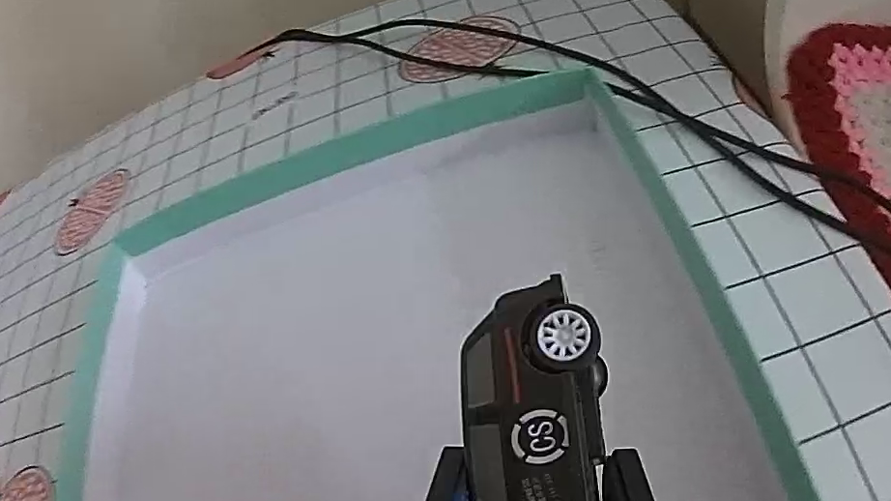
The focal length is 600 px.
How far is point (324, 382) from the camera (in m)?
0.194
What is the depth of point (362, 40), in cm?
32.2
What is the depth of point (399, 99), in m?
0.287
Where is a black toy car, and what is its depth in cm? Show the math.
Location: (534, 375)
Opposite edges: (468, 471), (601, 462)
Size in the image = √((601 − 468)² + (471 − 462)²) = 133 px
Physical size ≈ 2.4 cm
Distance = focal length × physical size / size in the image = 600 × 2.4 / 133 = 10.8 cm
